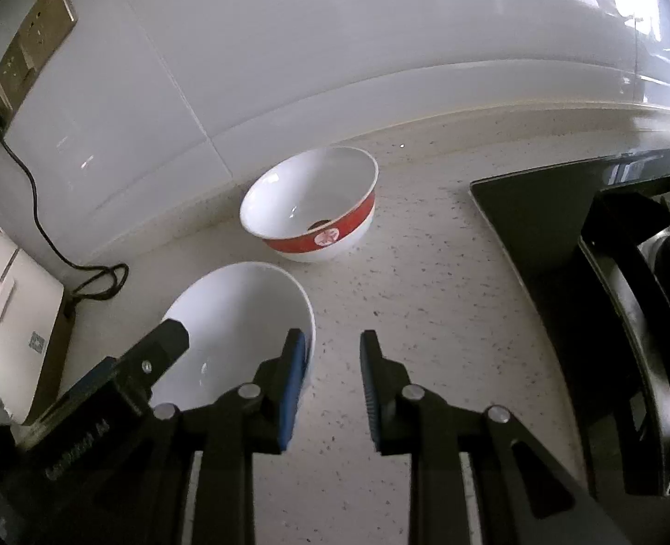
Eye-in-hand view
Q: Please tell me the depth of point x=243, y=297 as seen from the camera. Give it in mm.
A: 171 millimeters.
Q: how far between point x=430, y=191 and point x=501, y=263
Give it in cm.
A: 10.0 centimeters.
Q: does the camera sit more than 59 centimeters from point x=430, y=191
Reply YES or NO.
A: NO.
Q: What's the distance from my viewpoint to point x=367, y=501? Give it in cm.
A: 12.3 centimeters.
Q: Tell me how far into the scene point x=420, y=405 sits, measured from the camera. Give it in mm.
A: 72 millimeters.
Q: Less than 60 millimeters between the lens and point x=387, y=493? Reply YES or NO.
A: NO.
